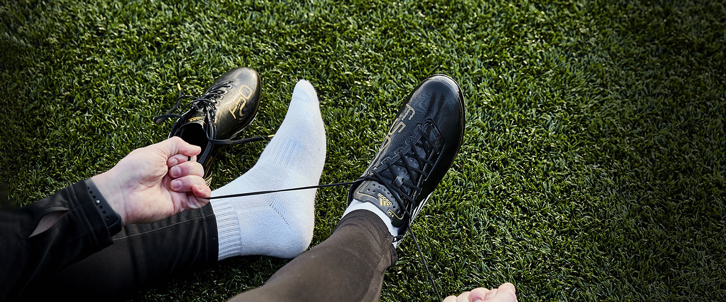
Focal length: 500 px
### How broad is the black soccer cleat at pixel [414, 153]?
101 mm

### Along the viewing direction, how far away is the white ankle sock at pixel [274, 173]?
729 mm

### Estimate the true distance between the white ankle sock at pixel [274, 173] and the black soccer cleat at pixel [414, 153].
206 mm

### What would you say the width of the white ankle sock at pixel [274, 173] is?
107 mm

